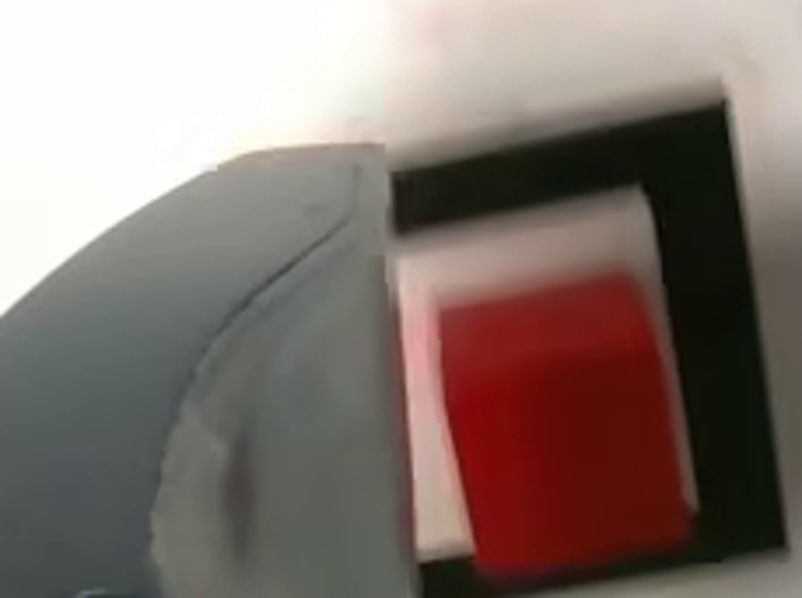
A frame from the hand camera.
Can I get the width of the red cube? Round it.
Answer:
The red cube: about 4 cm.
